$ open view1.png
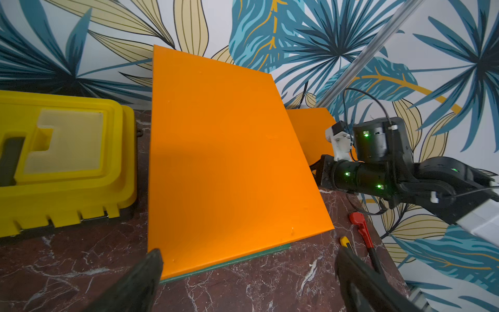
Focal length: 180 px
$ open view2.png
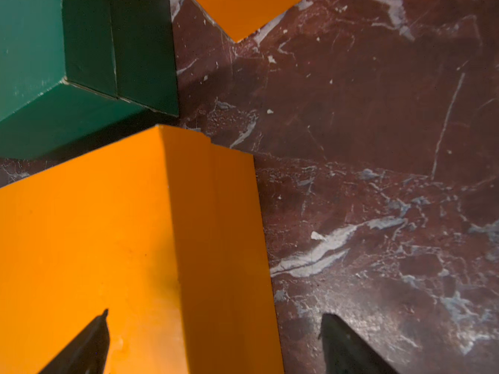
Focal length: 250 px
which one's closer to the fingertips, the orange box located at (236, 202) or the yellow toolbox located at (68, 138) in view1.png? The orange box.
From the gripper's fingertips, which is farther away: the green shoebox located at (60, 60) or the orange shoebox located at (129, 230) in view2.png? The green shoebox.
